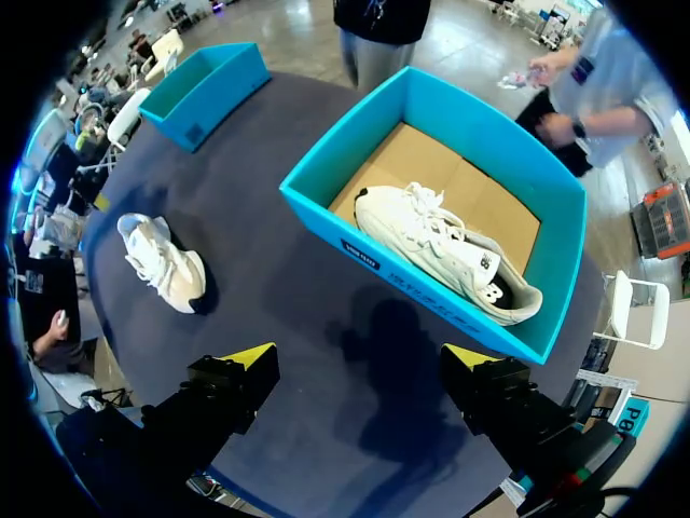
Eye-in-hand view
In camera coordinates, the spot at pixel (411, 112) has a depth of 354 mm.
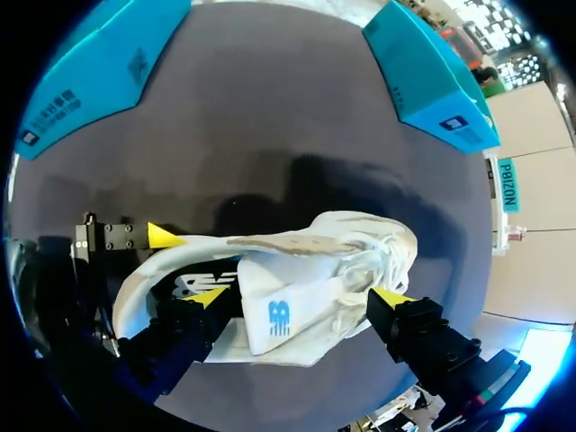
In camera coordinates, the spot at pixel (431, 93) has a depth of 189 mm.
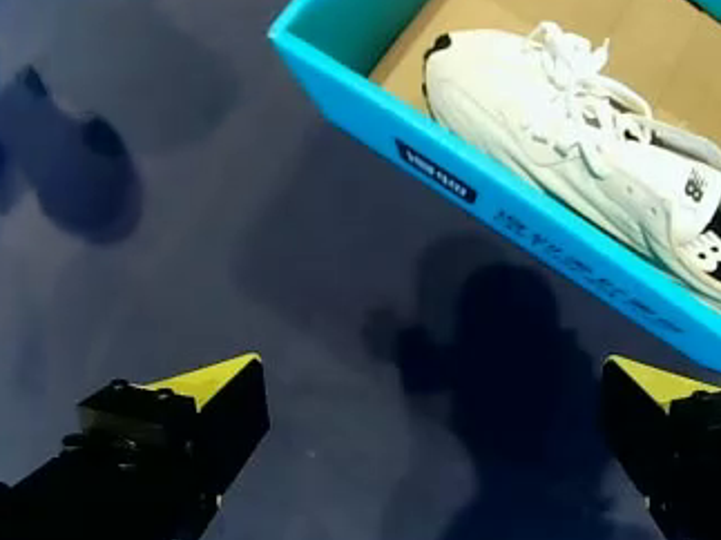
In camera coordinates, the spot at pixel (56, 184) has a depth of 408 mm.
